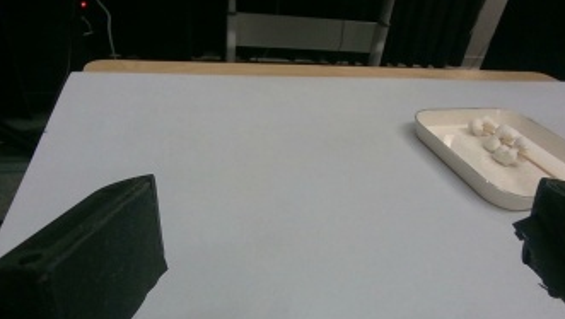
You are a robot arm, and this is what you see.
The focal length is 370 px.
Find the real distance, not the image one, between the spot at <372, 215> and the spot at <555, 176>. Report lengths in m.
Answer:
0.204 m.
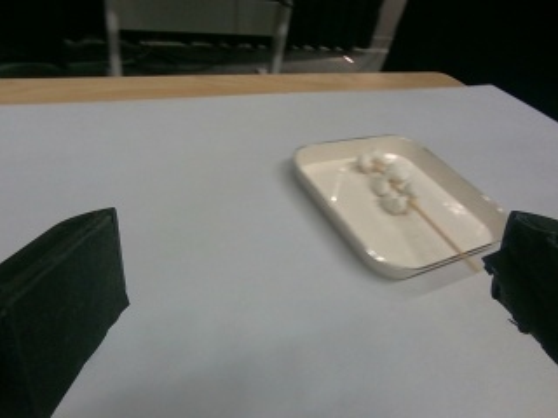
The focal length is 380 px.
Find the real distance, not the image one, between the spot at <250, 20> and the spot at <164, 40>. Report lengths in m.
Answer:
0.552 m.
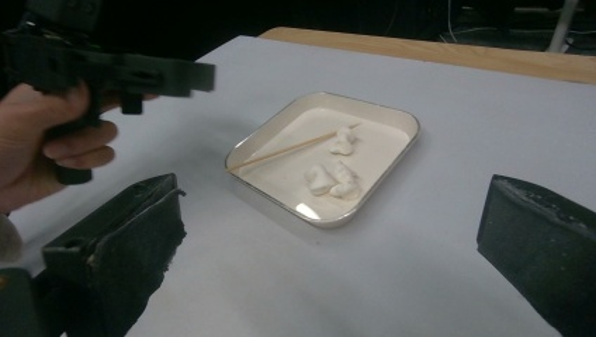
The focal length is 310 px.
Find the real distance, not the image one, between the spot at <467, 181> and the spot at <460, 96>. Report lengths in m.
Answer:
0.125 m.
